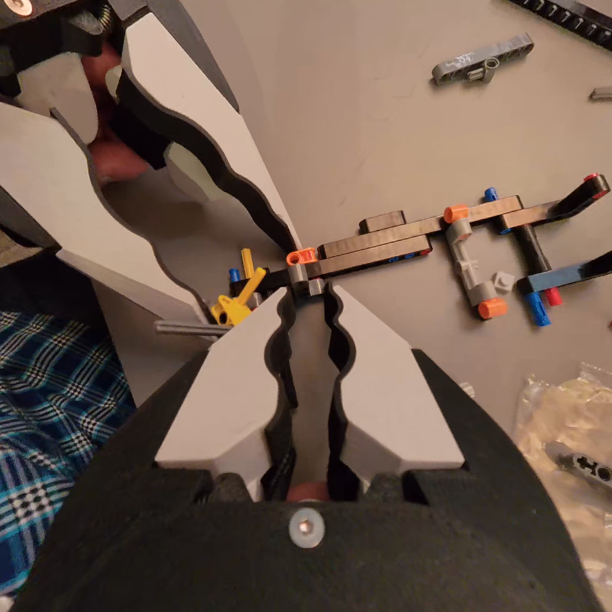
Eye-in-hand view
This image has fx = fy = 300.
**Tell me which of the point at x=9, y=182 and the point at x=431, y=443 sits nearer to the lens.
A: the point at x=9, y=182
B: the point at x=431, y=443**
B

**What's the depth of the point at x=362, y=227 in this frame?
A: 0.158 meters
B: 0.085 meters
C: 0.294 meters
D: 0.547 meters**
A

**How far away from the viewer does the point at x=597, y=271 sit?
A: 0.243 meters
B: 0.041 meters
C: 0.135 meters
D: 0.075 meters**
C

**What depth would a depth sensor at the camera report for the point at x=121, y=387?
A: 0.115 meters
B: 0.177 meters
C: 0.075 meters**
B

